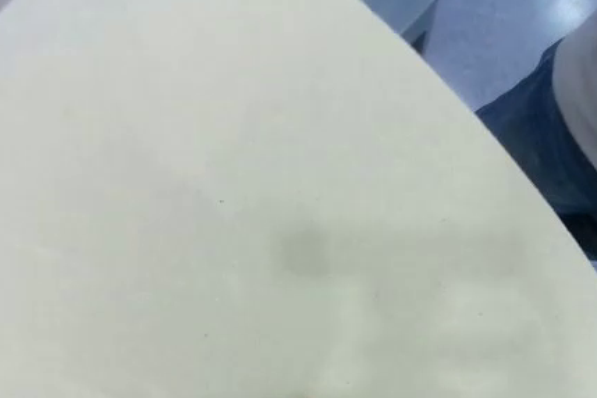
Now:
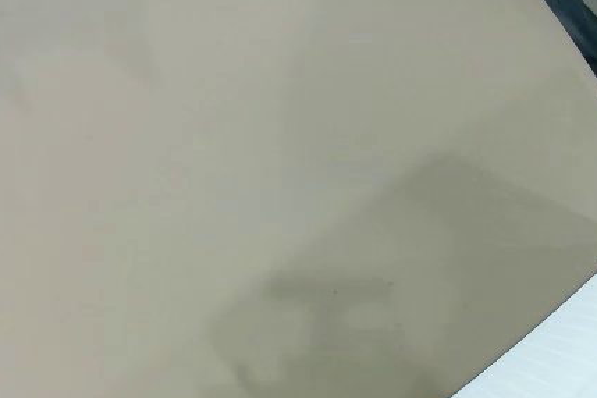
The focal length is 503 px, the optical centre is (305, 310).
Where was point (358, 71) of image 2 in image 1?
out of view
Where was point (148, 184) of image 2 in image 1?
out of view
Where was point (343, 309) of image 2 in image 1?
out of view
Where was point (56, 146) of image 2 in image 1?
out of view
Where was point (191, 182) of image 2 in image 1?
out of view
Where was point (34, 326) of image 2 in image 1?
out of view
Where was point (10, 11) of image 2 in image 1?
out of view
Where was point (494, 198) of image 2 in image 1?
out of view
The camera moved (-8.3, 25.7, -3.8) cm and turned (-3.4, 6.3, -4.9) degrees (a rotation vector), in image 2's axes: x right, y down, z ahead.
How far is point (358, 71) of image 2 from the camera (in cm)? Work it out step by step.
Same point in image 1: out of view, so can't triangulate
Estimated depth ≈ 32.7 cm
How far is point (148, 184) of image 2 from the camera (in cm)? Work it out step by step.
Same point in image 1: out of view, so can't triangulate
Estimated depth ≈ 32.4 cm
